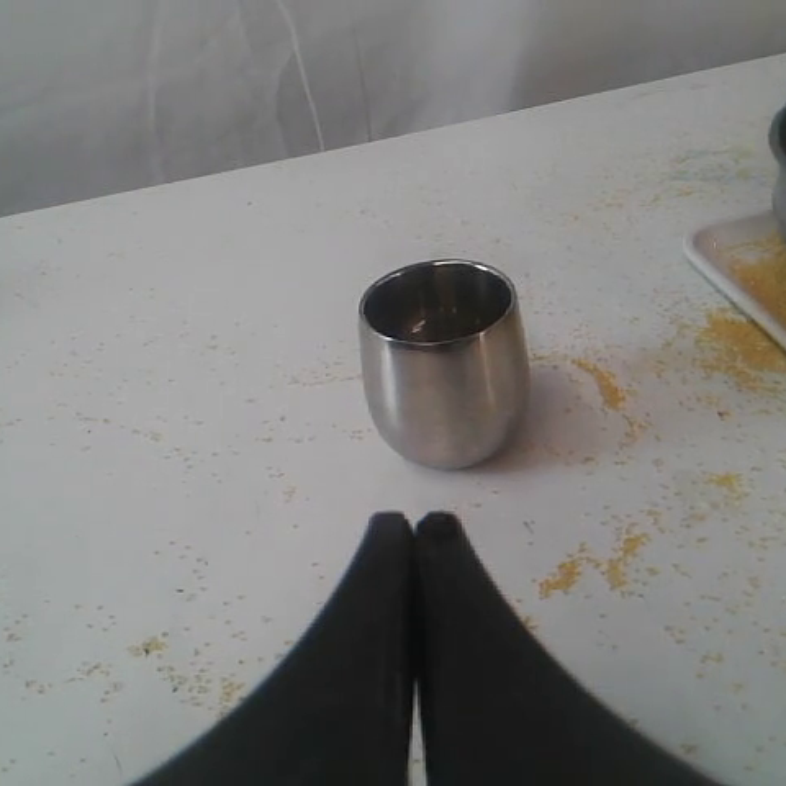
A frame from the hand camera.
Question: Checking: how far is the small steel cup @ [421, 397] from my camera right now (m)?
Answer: Looks like 0.319m.

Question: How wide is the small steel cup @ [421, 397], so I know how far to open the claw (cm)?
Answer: Just about 6.8cm.

